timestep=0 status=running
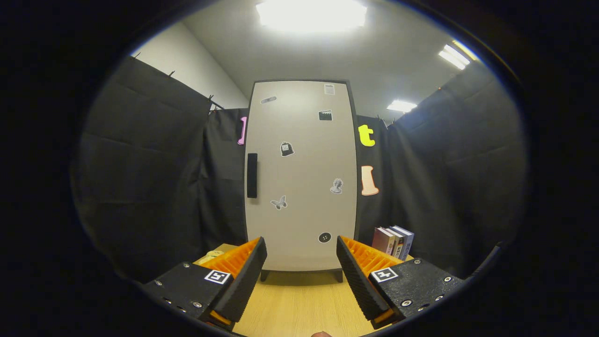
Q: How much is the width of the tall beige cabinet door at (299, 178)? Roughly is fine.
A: I'd estimate 349 mm.
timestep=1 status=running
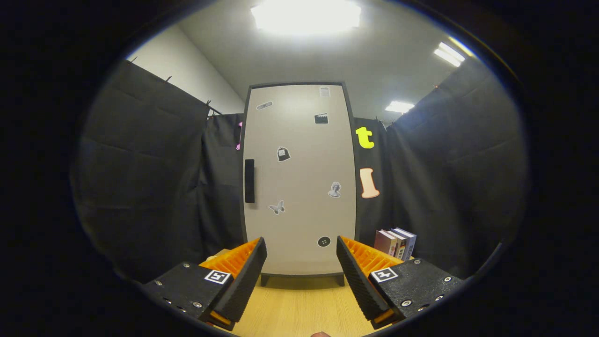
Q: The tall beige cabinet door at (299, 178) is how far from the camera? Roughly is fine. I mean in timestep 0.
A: The camera is 458 mm from the tall beige cabinet door at (299, 178).
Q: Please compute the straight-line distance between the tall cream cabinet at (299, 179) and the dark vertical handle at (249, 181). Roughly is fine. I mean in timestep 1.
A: Close to 156 mm.
